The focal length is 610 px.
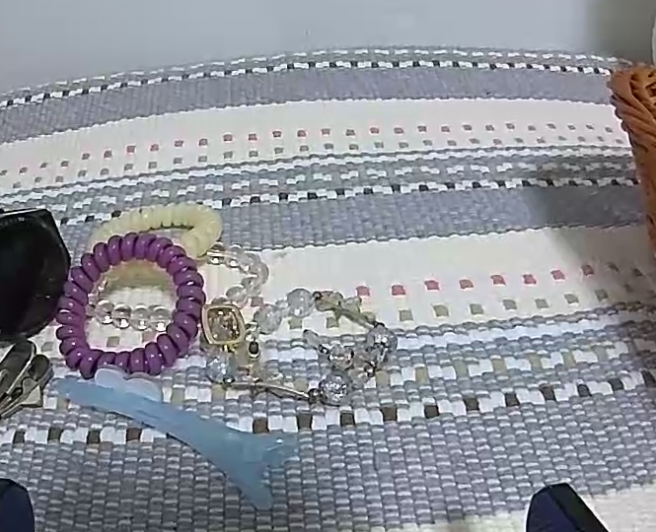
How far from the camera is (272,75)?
35.3 cm

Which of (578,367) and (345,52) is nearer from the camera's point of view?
(578,367)

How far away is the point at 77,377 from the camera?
188 mm

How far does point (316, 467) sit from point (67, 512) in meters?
0.07

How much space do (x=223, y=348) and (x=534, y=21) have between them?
12.81 inches

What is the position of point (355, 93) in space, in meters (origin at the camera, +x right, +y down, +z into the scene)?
(0.017, -0.100, 0.341)

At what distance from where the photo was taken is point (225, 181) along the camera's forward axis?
0.28 m

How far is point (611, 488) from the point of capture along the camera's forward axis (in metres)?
0.15

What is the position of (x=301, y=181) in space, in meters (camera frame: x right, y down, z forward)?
(-0.012, -0.039, 0.280)

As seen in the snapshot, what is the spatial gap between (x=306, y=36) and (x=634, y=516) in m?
0.34

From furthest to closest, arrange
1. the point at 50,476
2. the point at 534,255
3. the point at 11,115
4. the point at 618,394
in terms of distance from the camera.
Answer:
the point at 11,115 → the point at 534,255 → the point at 618,394 → the point at 50,476

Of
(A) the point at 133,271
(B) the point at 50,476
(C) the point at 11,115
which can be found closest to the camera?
(B) the point at 50,476

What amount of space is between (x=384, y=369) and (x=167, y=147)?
18.2cm

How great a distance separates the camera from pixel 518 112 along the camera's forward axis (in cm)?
33.4

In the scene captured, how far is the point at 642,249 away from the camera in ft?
0.78

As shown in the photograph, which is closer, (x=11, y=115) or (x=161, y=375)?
(x=161, y=375)

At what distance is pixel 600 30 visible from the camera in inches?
15.13

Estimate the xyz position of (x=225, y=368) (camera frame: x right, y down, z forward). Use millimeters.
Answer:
(-32, 32, 186)

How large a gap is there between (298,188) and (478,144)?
10.1cm

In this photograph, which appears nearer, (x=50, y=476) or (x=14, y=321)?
(x=50, y=476)

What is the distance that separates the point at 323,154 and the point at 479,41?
0.17 metres

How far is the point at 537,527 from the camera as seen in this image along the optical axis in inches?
4.09

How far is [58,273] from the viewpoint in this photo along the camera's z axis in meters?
0.21
